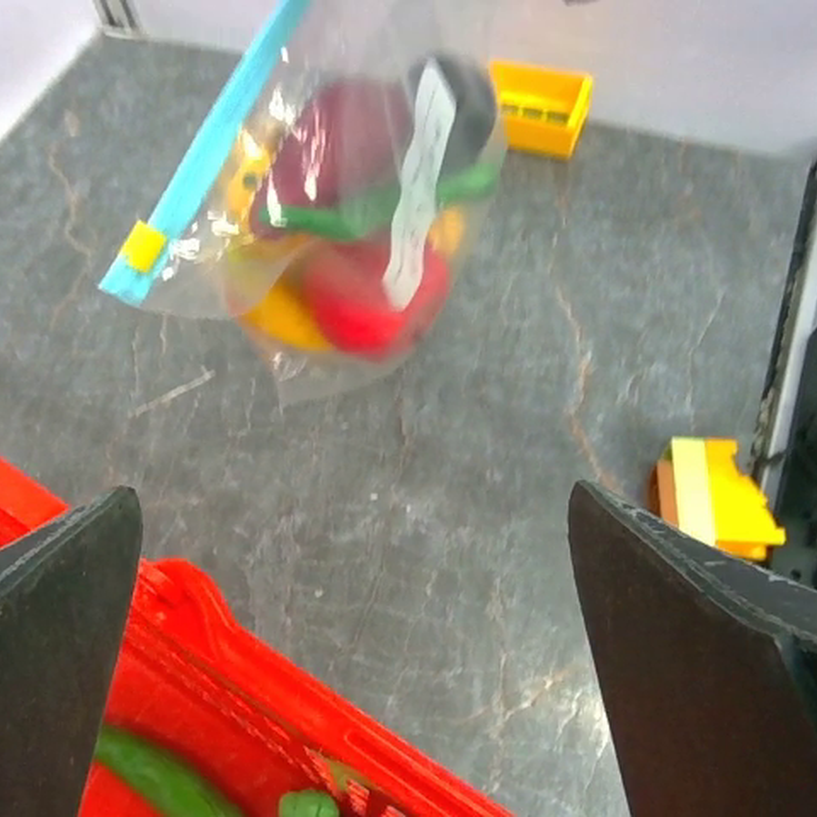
Q: Does the end effector need a leftward or rightward shift to align with the light blue zipper at pixel (126, 281)?
A: For alignment with the light blue zipper at pixel (126, 281), the direction of travel is left.
Q: what depth is the light blue zipper at pixel (126, 281) at
A: The light blue zipper at pixel (126, 281) has a depth from the camera of 25 cm.
